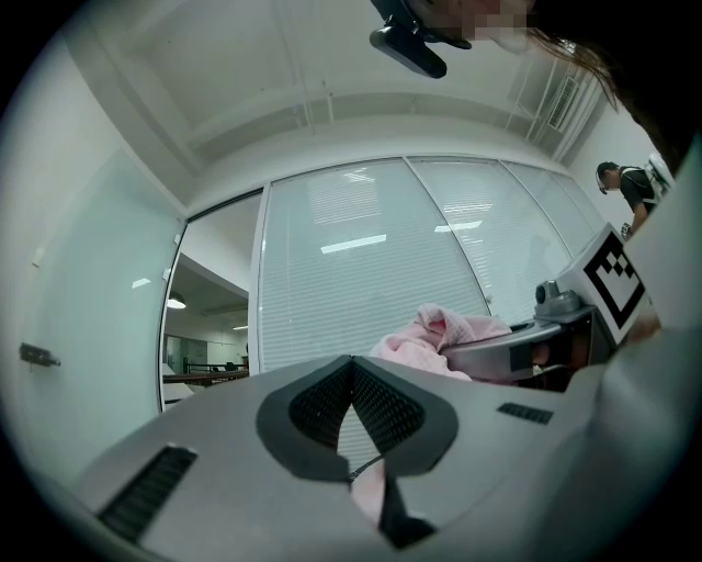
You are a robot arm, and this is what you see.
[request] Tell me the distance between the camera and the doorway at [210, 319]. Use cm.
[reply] 242.2
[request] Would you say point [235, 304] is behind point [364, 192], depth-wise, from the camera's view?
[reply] yes
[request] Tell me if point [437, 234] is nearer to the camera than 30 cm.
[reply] no
